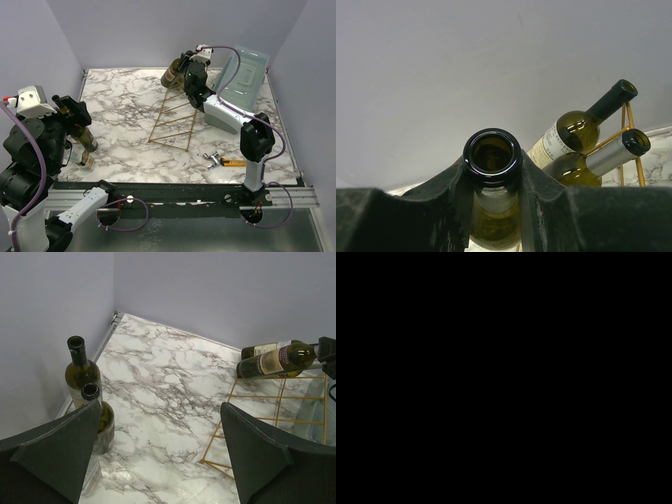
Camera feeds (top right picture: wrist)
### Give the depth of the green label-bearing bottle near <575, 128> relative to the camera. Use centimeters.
32.3 centimeters.

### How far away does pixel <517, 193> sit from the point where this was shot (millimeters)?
135 millimeters.

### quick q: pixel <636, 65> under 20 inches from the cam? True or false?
True.

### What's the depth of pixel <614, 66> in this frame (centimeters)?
37.8 centimeters.

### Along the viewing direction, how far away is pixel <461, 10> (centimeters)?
32.0 centimeters.

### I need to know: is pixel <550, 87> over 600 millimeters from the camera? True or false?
False.

